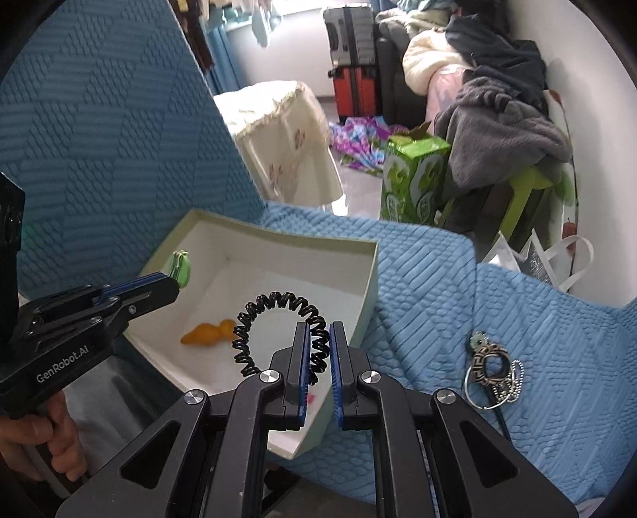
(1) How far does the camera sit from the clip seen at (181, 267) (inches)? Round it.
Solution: roughly 6 in
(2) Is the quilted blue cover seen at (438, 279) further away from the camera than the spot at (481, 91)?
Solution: no
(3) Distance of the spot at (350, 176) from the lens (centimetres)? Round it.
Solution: roughly 109 cm
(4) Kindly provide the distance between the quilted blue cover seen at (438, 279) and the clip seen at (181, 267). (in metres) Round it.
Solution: roughly 0.28 m
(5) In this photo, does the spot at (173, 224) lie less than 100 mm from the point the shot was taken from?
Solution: no
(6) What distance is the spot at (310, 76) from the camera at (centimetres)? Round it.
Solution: roughly 164 cm
